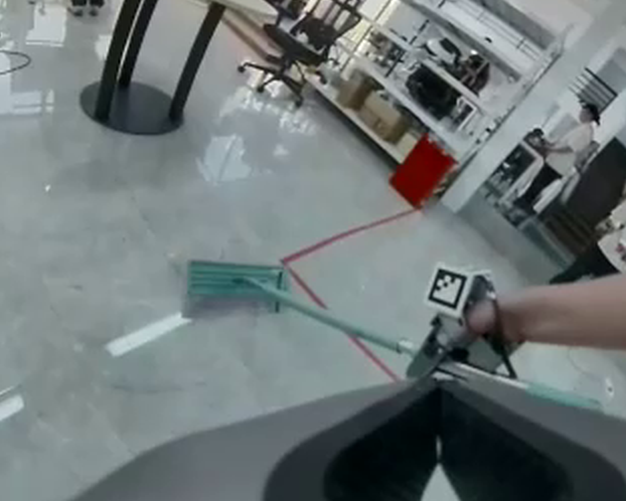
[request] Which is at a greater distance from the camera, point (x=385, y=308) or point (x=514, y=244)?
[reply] point (x=514, y=244)
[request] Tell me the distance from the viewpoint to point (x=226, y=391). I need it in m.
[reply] ~0.81 m
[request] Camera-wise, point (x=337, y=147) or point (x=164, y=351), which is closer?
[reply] point (x=164, y=351)
